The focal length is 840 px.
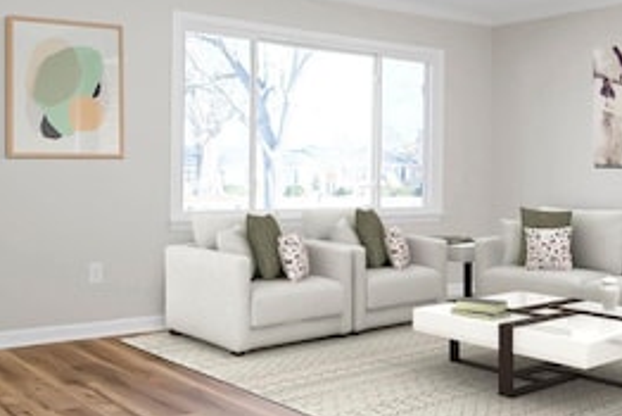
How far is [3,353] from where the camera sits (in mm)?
5268

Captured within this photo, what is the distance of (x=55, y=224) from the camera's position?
559 centimetres

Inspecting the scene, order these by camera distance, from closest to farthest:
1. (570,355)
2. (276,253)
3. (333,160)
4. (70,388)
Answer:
(570,355) < (70,388) < (276,253) < (333,160)

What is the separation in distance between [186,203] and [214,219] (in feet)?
1.64

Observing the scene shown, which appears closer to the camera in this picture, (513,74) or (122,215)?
(122,215)

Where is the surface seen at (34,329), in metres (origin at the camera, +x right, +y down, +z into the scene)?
(-1.68, 0.74, 5.51)

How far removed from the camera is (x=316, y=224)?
613 centimetres

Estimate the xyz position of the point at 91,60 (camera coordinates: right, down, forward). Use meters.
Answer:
(-1.40, -0.96, 5.68)

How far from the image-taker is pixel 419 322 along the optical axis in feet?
14.5

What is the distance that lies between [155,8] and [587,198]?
3.70 metres

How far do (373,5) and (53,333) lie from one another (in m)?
3.52

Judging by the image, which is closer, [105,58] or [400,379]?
[400,379]

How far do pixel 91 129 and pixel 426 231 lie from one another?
10.3ft

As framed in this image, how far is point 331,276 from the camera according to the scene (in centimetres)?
555

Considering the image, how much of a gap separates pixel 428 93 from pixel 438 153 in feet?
1.78

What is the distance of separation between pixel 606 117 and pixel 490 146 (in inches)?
56.0

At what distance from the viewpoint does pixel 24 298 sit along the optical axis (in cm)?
548

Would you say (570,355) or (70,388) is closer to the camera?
(570,355)

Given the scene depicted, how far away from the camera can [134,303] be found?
5.88 m

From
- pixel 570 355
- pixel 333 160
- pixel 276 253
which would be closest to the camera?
pixel 570 355

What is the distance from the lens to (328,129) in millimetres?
6980

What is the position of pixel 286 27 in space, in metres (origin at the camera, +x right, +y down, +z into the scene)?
(-0.18, -1.38, 6.50)

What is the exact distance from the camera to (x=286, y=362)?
491 cm
